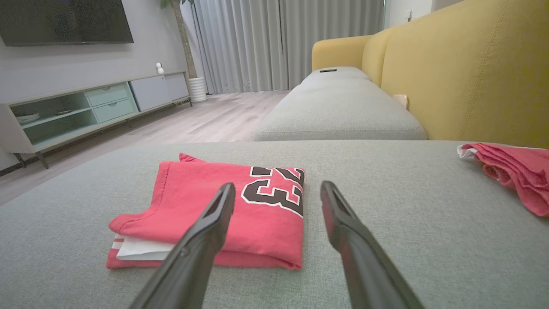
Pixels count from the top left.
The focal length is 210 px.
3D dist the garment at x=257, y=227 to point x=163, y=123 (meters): 2.551
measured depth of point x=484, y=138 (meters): 0.492
